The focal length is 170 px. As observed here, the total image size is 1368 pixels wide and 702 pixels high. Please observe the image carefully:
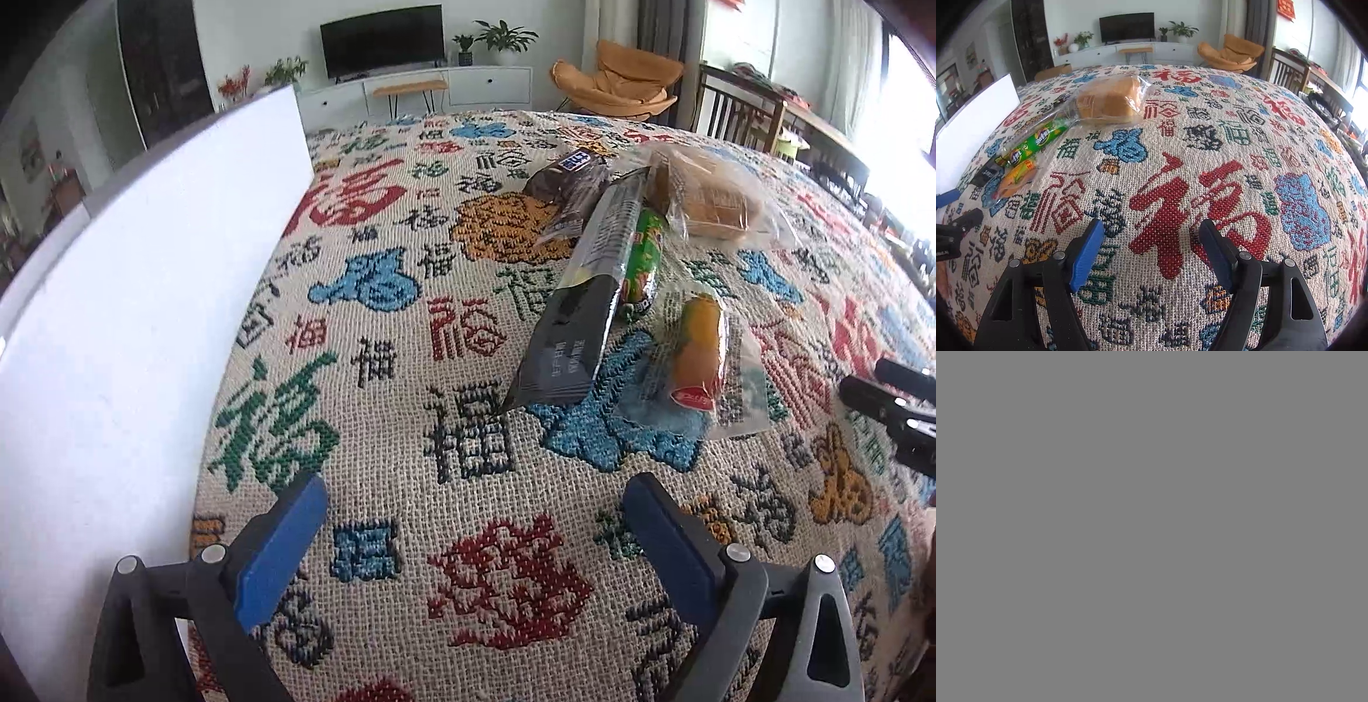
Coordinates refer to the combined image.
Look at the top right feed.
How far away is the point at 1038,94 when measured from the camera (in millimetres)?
342

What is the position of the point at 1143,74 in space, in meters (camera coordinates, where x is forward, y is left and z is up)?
(0.345, 0.016, 0.251)

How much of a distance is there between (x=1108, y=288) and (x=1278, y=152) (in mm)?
240

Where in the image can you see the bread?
(1111, 100)

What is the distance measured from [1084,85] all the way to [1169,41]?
2699 millimetres

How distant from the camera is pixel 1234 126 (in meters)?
0.198

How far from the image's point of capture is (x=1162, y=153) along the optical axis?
16.9 cm

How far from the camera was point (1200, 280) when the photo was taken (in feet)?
0.305

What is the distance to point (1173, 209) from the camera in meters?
0.129

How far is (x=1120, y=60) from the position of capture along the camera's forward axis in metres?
2.084

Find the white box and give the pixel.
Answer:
(977, 113)

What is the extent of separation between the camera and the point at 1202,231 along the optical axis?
0.105 meters

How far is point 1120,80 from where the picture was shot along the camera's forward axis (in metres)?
0.180

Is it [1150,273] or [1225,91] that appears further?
[1225,91]

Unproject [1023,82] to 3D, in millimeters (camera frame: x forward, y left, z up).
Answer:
(2228, 2590, 1962)

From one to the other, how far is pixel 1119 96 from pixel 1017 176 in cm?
14.0

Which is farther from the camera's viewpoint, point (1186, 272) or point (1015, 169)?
point (1015, 169)

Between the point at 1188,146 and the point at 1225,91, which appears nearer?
the point at 1188,146
